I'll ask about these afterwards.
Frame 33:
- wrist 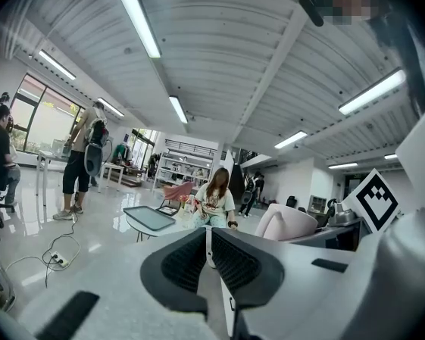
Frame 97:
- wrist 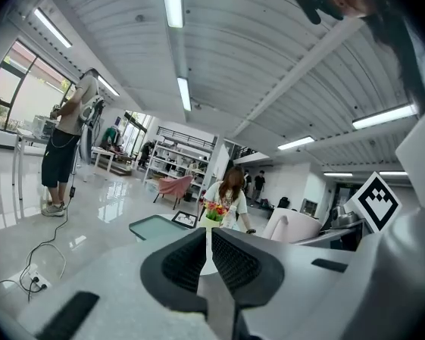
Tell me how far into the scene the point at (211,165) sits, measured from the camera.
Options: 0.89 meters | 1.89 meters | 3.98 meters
3.98 meters
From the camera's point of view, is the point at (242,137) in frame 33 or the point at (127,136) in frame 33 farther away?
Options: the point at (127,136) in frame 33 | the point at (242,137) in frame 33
the point at (127,136) in frame 33
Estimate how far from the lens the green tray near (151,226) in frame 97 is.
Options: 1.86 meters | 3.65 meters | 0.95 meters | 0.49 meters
0.49 meters
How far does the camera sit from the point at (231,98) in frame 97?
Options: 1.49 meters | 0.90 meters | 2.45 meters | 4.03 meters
2.45 meters
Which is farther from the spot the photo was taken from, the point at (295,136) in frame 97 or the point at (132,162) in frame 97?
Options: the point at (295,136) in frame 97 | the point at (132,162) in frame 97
the point at (132,162) in frame 97
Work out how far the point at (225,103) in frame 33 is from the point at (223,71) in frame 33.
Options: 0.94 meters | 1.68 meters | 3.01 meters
0.94 meters
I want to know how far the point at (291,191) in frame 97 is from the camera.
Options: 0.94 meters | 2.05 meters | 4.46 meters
4.46 meters
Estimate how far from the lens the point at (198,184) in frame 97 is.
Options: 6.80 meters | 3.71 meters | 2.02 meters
3.71 meters
